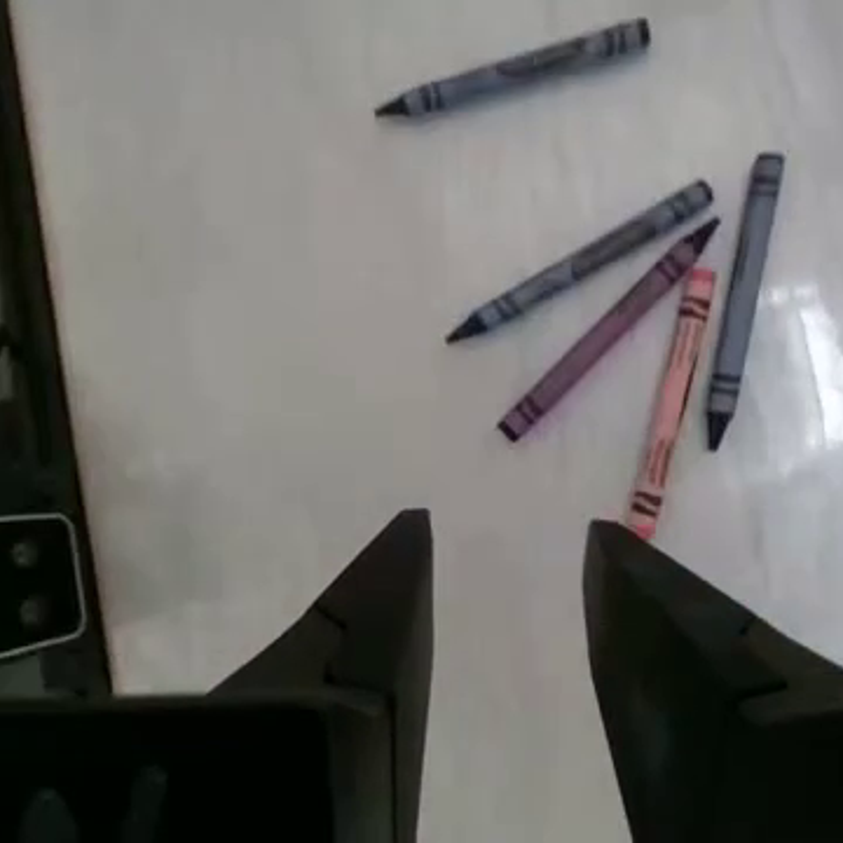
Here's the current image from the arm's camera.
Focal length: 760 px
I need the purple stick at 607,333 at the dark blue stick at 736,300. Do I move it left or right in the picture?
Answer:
right
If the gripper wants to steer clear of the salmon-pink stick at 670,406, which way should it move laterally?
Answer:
left
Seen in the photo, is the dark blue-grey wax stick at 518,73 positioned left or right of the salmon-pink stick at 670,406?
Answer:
left
